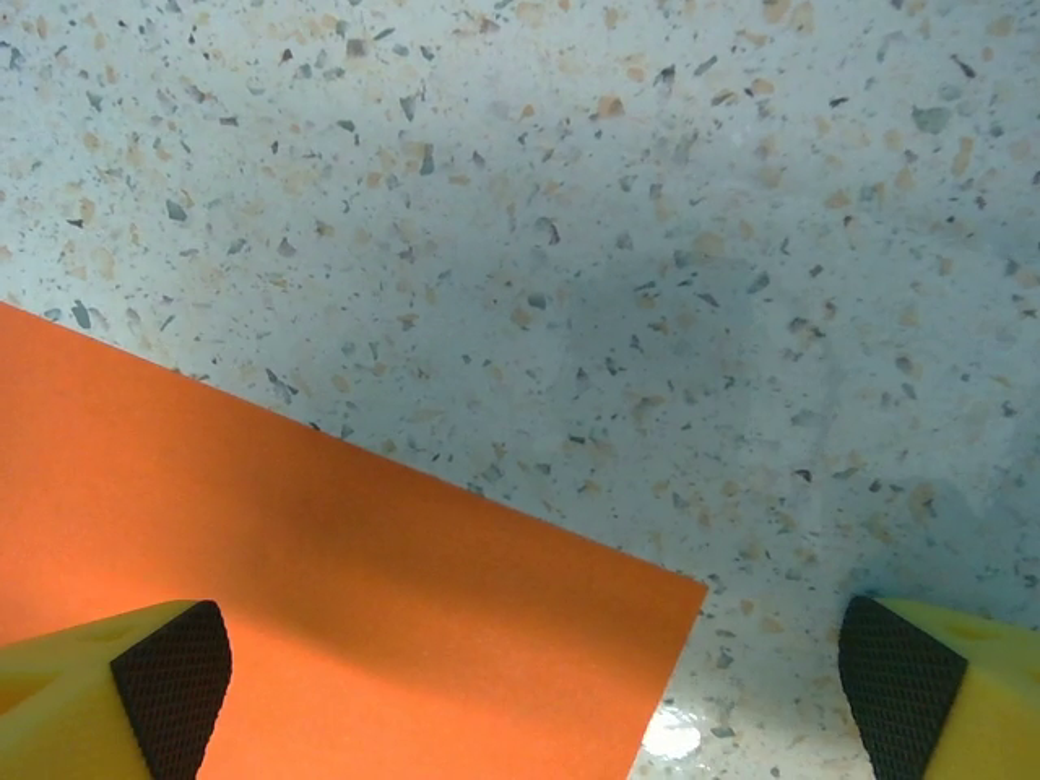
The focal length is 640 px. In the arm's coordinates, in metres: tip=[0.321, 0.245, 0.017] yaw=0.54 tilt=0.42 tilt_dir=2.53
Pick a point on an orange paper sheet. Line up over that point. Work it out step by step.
Orange paper sheet: at (428, 632)
Going straight down, the gripper lands at: (541, 607)
Offset right in the picture ≈ -0.019 m
Offset up in the picture ≈ -0.006 m
Picture right, in the arm's axes = (cos(yaw), sin(yaw)) = (cos(0.54), sin(0.54)) = (0.858, 0.514)
Picture up, in the arm's axes = (-sin(yaw), cos(yaw)) = (-0.514, 0.858)
Move = offset right × picture right + offset up × picture up = -0.019 × (0.858, 0.514) + (-0.006) × (-0.514, 0.858) = (-0.013, -0.015) m
New position = tip + move = (0.321, 0.245) + (-0.013, -0.015) = (0.308, 0.230) m
Length of the move = √((-0.013)² + (-0.015)²) = 0.01985 m
Already lined up (within 0.02 m)? 0.01985 < 0.02, so yes
